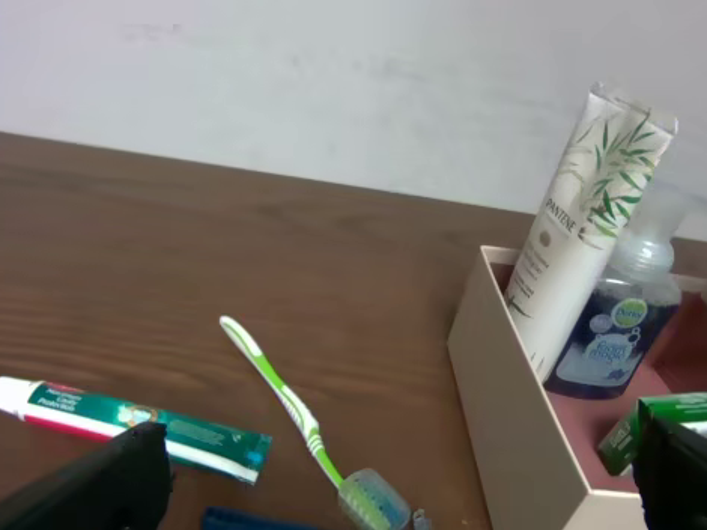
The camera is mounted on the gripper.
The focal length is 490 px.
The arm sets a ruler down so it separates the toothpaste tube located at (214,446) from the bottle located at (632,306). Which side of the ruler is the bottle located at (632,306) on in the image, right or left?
Right.
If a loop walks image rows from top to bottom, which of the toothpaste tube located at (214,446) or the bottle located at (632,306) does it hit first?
The bottle.
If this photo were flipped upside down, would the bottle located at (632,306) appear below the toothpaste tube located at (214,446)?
Yes.
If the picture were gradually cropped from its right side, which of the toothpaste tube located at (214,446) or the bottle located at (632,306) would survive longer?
The toothpaste tube.
